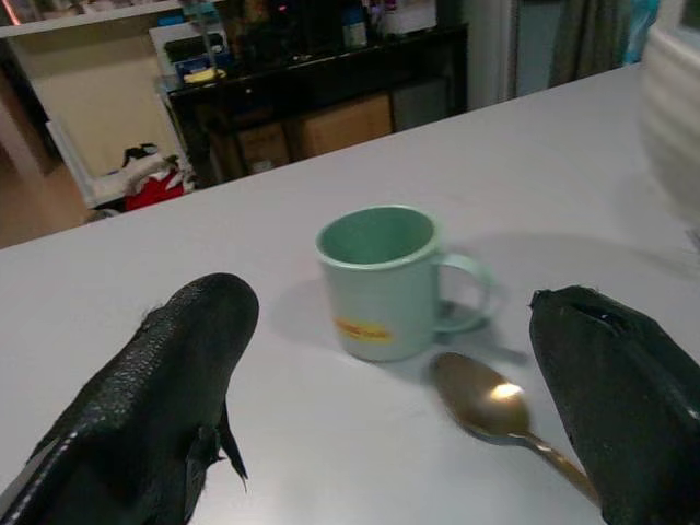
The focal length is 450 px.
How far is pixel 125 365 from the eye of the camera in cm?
6.5

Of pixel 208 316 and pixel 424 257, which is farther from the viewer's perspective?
pixel 424 257

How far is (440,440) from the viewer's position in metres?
0.252

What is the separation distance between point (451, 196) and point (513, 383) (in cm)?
27.2

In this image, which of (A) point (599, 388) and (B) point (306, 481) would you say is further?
(B) point (306, 481)

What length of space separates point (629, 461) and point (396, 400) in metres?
0.217

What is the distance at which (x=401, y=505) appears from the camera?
0.224 m

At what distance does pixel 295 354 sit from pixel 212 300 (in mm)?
250

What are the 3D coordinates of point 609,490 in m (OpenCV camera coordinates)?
(0.042, 0.037, 0.074)

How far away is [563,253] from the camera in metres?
0.379

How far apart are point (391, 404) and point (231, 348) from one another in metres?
0.207

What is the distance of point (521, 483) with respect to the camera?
22.3 cm

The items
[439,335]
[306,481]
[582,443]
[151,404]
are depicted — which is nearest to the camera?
[151,404]

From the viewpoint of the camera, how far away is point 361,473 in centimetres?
24.3

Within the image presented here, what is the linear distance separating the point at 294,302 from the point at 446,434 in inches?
6.86

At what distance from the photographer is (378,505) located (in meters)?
0.226

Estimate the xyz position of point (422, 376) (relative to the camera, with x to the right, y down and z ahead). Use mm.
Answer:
(45, 72, 291)

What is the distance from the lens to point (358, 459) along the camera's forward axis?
9.83 inches

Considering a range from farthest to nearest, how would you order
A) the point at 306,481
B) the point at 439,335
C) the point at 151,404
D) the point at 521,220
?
the point at 521,220
the point at 439,335
the point at 306,481
the point at 151,404

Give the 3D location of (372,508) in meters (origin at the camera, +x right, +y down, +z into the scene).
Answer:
(0.010, 0.122, 0.226)

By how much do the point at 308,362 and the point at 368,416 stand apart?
6.5cm

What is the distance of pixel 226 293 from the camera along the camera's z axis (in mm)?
91

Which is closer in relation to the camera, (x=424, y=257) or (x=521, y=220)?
(x=424, y=257)
